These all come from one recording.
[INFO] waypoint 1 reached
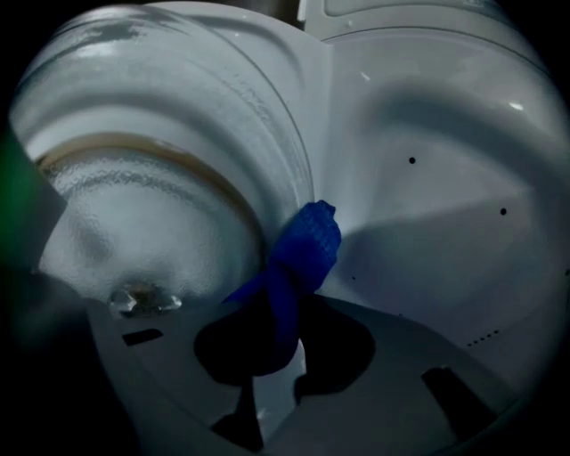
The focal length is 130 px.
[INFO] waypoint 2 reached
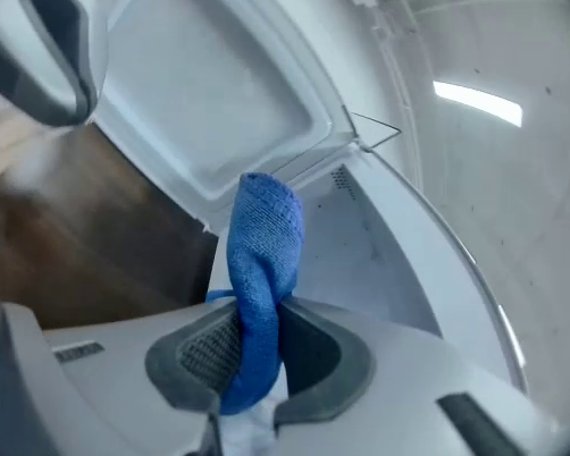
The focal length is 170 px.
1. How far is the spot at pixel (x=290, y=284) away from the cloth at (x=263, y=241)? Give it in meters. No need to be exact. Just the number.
0.03
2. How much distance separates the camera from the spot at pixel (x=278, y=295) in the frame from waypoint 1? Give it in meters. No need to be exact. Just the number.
0.09
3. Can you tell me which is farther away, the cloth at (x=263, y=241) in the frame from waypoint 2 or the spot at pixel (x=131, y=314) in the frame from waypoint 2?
spot at pixel (x=131, y=314) in the frame from waypoint 2
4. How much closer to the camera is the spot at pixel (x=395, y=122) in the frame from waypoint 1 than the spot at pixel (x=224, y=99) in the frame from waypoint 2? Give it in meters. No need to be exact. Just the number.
0.09
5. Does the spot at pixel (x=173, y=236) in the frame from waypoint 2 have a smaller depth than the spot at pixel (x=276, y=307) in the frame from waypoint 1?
no
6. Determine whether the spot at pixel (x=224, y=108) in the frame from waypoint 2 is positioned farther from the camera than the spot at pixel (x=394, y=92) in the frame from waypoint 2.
no
